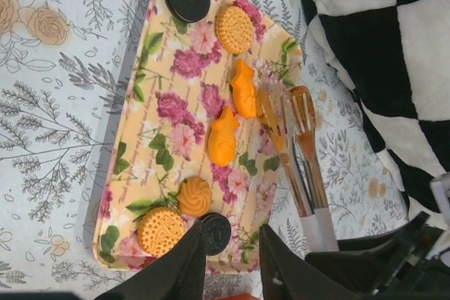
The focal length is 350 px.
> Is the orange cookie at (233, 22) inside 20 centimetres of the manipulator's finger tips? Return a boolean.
False
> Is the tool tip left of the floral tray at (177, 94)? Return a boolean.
False
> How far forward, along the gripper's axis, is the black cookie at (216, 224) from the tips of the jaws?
13.0 centimetres forward.
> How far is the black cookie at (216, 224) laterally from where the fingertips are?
About 2.3 centimetres left.
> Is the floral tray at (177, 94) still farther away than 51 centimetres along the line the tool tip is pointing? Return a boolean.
False
